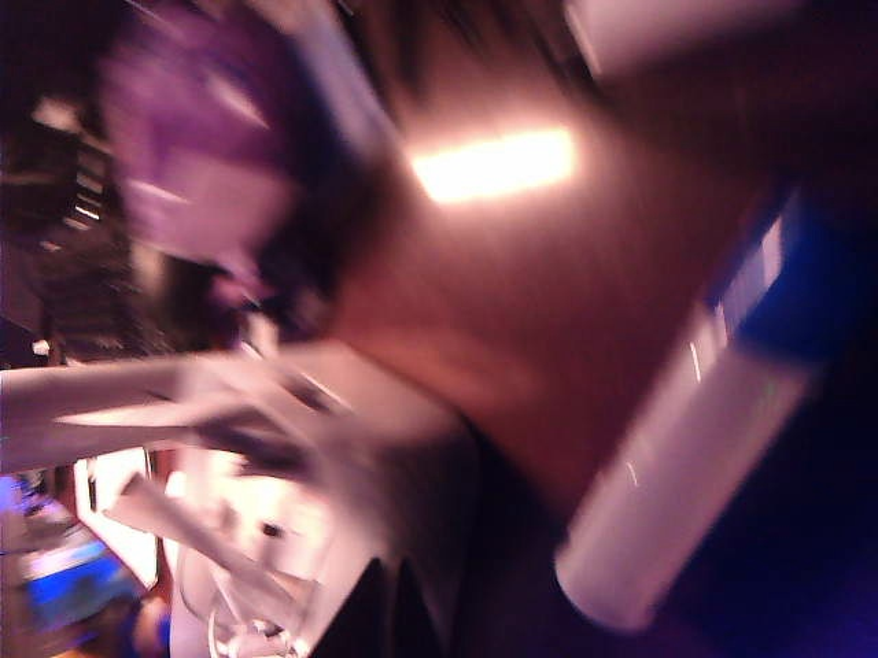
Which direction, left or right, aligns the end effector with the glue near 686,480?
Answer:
right
